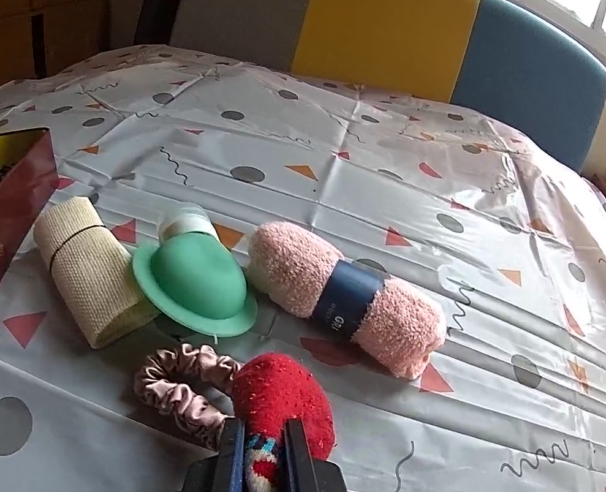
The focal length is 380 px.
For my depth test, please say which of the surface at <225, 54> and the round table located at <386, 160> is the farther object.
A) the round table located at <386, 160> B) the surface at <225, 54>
B
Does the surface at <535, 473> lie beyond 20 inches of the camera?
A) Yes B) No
B
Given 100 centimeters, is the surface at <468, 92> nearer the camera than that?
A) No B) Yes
B
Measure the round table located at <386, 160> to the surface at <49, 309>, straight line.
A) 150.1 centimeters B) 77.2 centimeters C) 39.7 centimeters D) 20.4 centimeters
C
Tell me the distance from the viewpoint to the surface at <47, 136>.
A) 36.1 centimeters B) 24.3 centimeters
B
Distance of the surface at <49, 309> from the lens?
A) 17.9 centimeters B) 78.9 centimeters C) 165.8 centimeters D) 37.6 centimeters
A
